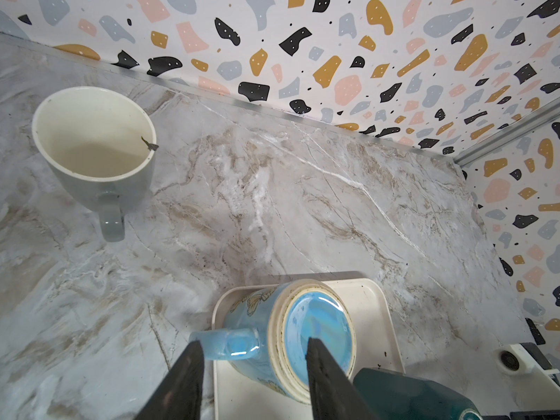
**Question:** Between the spot at pixel [165, 389] and the spot at pixel [516, 22], how much farther out is the latter?
A: 547 mm
B: 357 mm
**Answer:** B

**Question:** Please tell me whether the spot at pixel [406, 205] or the spot at pixel [494, 227] is farther from the camera.
A: the spot at pixel [406, 205]
B: the spot at pixel [494, 227]
**Answer:** B

**Question:** I want to know how far the spot at pixel [323, 179] is from the camera.
A: 433 mm
B: 922 mm
**Answer:** A

**Question:** Let me know the depth of the spot at pixel [349, 55].
A: 409 mm
B: 802 mm
C: 1569 mm
**Answer:** A

**Question:** Is the separation between the spot at pixel [398, 84] and the camera under 600 mm?
A: No
B: Yes
**Answer:** B

